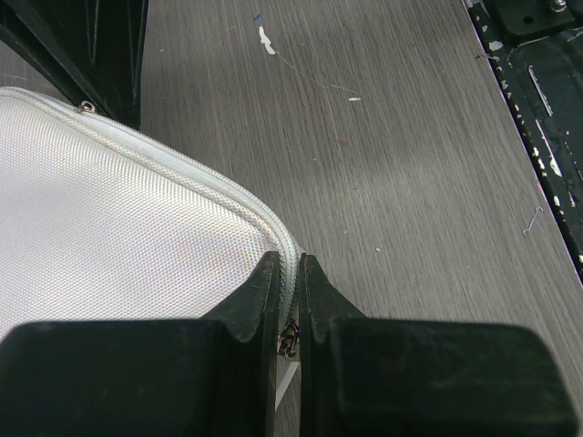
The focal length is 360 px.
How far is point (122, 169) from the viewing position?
0.167 meters

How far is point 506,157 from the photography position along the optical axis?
228 mm

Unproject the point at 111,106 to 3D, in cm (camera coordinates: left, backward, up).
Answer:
(9.5, -18.6, 6.0)

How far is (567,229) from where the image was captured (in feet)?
0.692

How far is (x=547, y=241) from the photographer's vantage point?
0.694 feet

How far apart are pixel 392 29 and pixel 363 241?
165 mm

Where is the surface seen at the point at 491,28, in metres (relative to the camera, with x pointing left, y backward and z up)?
(-0.144, -0.254, 0.138)

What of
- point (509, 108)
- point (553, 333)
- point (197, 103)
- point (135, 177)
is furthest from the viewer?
point (197, 103)

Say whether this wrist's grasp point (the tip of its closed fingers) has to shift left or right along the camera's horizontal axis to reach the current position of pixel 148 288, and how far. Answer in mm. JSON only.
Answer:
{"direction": "left", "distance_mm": 60}

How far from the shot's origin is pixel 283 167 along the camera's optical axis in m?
0.254

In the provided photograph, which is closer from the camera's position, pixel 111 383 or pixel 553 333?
pixel 111 383

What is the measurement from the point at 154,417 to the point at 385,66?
277 mm

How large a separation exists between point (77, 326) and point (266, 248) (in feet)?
0.376

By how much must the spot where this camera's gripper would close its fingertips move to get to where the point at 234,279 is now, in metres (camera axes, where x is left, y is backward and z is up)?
(0.022, 0.000, -0.008)

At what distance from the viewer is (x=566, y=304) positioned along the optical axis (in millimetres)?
201

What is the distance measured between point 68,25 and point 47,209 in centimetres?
8.8

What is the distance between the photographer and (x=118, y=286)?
158mm

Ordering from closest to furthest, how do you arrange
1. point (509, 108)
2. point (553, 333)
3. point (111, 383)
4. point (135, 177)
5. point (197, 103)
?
point (111, 383), point (135, 177), point (553, 333), point (509, 108), point (197, 103)

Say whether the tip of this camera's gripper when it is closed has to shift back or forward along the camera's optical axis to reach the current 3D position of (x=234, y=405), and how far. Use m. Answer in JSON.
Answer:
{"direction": "back", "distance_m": 0.102}

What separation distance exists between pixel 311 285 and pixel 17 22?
192mm

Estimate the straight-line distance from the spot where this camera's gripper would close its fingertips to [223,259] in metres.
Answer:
0.027

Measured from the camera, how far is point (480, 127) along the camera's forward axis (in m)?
0.237

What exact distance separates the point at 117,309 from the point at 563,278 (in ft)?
0.788

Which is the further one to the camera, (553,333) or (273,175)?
(273,175)

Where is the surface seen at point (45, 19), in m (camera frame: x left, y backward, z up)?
(0.111, -0.159, 0.090)

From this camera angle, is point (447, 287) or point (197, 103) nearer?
point (447, 287)

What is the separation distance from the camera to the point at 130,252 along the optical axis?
0.522 ft
